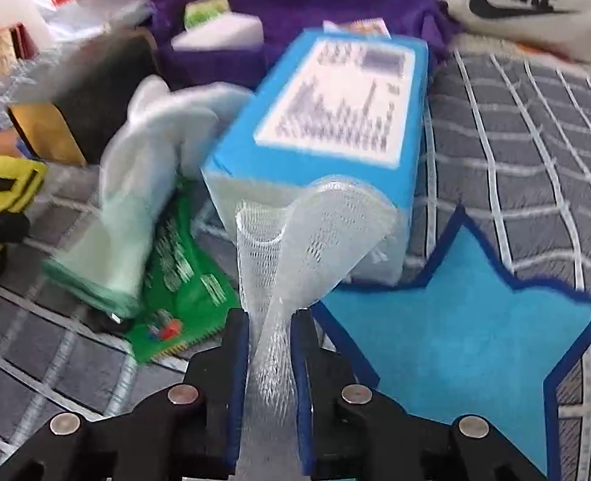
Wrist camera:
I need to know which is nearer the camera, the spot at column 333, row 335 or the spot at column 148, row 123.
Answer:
the spot at column 333, row 335
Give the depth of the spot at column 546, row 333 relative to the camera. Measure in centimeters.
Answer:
14.5 cm
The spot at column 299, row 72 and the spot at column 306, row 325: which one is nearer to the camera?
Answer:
the spot at column 306, row 325
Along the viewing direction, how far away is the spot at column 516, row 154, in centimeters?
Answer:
22.5 cm
